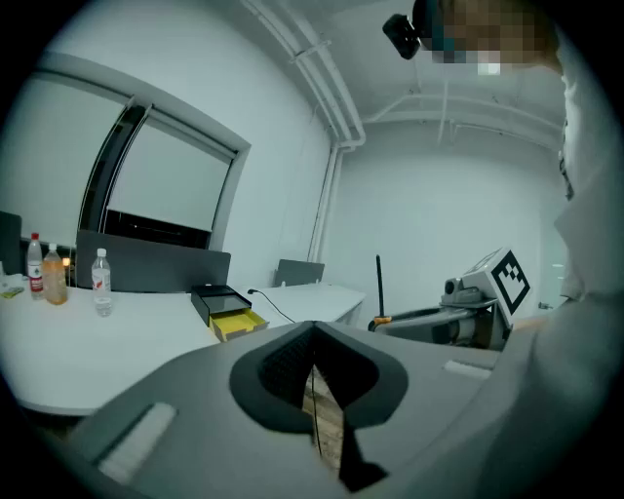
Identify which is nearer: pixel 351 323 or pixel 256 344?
pixel 256 344

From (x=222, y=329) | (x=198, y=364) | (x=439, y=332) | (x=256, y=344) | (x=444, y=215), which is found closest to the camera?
(x=198, y=364)

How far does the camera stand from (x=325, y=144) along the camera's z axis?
68.41 inches

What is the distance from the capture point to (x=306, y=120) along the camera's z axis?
1323 mm

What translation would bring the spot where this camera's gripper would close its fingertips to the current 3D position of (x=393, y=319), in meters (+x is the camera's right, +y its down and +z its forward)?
(0.087, 0.030, 0.042)

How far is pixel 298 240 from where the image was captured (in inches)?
61.23

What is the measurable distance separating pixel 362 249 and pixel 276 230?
1102 mm

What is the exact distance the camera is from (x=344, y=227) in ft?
6.363

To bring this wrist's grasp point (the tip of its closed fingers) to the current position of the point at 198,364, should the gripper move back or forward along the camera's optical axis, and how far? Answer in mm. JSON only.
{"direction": "back", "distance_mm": 71}

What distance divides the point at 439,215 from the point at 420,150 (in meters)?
0.981

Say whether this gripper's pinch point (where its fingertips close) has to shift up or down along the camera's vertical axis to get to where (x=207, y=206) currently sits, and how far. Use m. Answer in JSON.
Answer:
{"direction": "up", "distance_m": 0.351}

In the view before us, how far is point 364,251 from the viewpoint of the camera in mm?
1784

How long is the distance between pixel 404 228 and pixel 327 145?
1502mm

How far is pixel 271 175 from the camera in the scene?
1.086m

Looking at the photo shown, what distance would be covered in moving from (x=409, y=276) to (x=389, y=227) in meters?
0.622

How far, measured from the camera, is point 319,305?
3.303ft

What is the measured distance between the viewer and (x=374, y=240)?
173.5 cm

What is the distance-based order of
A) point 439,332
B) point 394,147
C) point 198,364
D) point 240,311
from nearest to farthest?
point 198,364
point 439,332
point 240,311
point 394,147

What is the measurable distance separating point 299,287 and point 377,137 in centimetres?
242.6

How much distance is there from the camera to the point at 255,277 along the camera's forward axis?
111.6 centimetres

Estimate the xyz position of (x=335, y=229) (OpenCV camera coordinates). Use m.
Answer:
(0.320, -0.265, 1.996)

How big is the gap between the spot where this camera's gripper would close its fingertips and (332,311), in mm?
922

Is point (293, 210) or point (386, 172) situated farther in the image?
point (386, 172)

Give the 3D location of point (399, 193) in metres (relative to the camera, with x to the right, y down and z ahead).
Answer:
(1.098, -0.703, 1.645)

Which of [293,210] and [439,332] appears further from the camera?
[293,210]

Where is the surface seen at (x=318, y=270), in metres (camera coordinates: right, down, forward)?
(0.068, 0.260, 1.736)

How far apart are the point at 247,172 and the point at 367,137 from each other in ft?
6.861
